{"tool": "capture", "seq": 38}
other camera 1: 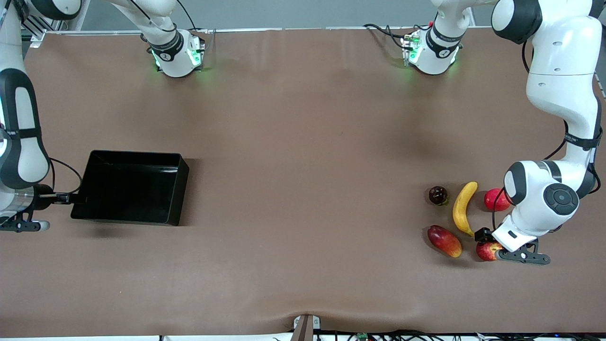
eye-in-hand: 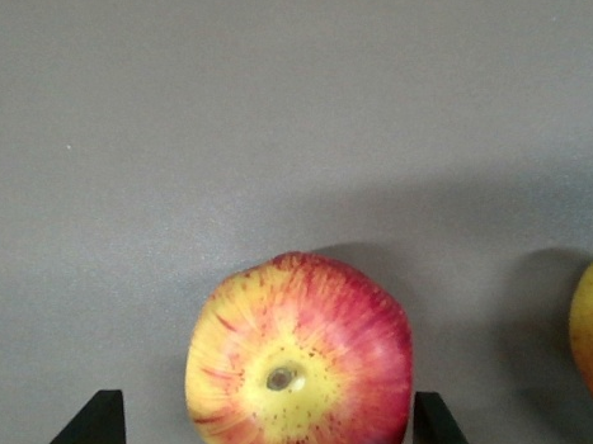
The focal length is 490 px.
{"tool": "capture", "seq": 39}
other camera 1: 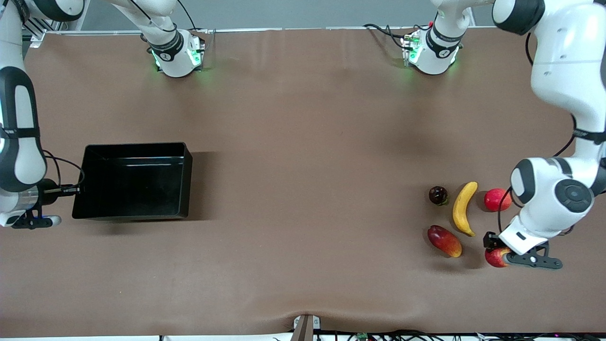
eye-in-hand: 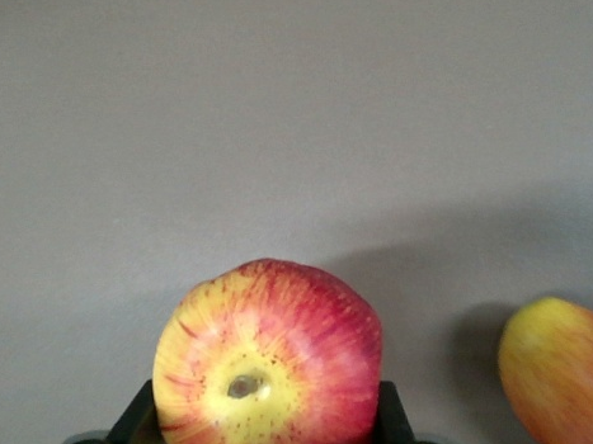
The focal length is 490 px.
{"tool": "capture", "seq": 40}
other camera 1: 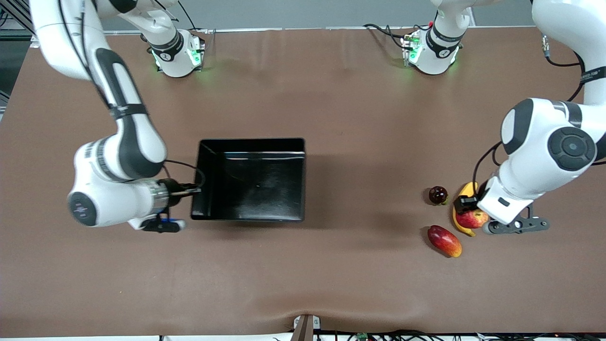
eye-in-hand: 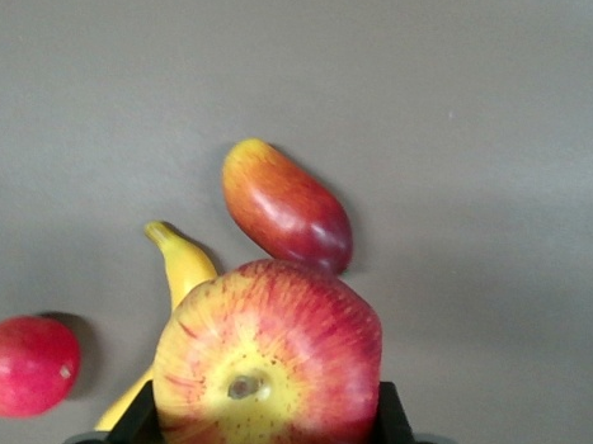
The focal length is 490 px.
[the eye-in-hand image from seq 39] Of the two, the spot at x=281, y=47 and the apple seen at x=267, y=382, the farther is the spot at x=281, y=47.
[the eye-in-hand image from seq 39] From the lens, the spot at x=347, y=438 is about 12.6 cm away.
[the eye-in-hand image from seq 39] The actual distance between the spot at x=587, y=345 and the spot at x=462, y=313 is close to 6.0 cm.
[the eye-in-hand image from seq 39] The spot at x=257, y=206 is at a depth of 26.0 cm.
